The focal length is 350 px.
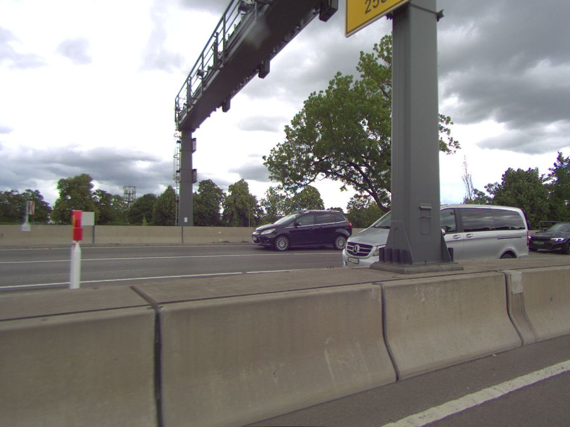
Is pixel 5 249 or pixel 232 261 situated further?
pixel 5 249

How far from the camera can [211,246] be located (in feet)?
47.1

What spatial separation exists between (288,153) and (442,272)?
948 inches

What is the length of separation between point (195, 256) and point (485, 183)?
3549 centimetres

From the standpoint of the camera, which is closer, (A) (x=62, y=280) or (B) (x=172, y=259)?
(A) (x=62, y=280)

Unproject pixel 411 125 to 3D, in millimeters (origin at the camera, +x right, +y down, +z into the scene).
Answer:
(1578, -1050, 4350)

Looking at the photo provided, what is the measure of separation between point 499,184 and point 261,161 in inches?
931

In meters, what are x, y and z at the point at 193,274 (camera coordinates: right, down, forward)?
(-2.12, 1.35, 8.13)

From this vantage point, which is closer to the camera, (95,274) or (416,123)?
(416,123)

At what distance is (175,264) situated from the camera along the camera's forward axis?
946cm

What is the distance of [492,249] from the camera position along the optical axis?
8.79 metres

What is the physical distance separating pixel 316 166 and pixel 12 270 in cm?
2300

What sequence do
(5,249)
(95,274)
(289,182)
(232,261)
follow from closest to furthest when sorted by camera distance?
(95,274) < (232,261) < (5,249) < (289,182)

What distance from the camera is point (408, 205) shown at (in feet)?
14.1

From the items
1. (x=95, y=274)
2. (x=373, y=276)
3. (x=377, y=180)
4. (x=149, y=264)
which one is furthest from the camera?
(x=377, y=180)

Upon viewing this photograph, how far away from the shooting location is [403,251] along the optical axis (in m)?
4.07

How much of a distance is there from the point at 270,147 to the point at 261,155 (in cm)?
144

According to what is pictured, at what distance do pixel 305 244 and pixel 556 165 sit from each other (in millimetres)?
28874

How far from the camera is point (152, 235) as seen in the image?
15.4m

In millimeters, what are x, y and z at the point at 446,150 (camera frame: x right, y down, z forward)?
(11334, -4240, 24362)

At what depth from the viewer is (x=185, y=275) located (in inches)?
316

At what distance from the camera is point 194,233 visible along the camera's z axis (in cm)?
1620

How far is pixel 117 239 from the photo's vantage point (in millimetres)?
14678
